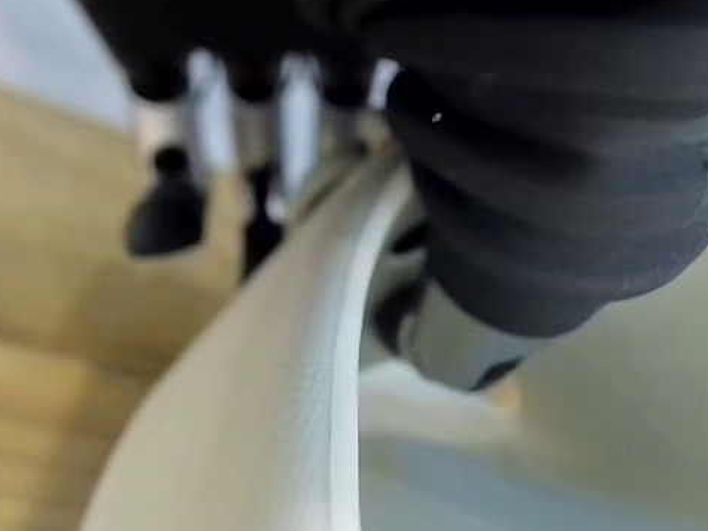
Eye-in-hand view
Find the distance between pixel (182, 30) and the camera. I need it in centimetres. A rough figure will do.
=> 9
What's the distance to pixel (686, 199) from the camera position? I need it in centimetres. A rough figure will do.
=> 7
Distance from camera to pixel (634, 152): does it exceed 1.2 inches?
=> yes
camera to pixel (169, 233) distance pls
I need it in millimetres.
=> 122
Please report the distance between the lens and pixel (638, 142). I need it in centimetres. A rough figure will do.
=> 6
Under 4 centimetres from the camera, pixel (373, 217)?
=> no
